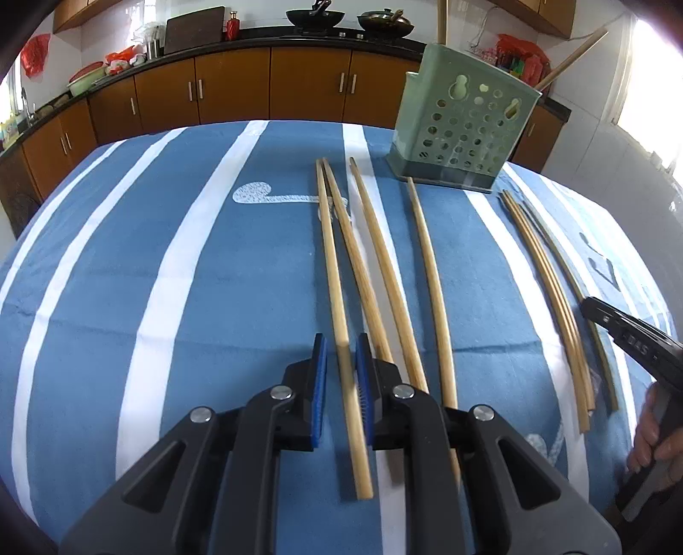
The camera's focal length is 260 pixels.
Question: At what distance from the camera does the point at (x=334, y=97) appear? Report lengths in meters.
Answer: 1.085m

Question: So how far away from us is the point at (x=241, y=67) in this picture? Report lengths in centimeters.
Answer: 87.3cm

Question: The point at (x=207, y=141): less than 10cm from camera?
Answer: no

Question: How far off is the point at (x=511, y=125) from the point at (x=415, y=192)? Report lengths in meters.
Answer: 0.137m

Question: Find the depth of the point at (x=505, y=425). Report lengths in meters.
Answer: 0.057m

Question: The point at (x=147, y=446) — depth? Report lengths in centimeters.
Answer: 8.1cm

